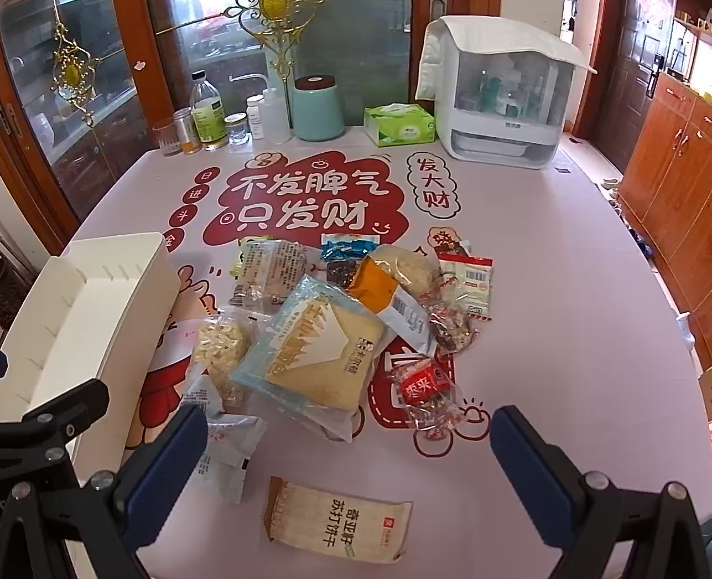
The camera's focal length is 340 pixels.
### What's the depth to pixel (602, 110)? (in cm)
From the lens, pixel (602, 110) is about 214.6 centimetres away.

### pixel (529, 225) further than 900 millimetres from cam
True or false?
false

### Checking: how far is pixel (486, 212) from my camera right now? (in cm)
Pixel (486, 212) is at a depth of 51.6 centimetres.

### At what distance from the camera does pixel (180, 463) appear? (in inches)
From the viewpoint of this photo, pixel (180, 463) is 3.2 inches away.

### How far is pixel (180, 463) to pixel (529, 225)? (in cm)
The vector from pixel (180, 463) to pixel (529, 225) has a length of 55.6 centimetres.

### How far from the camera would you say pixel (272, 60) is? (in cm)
From the viewpoint of this photo, pixel (272, 60) is 63.0 centimetres away.

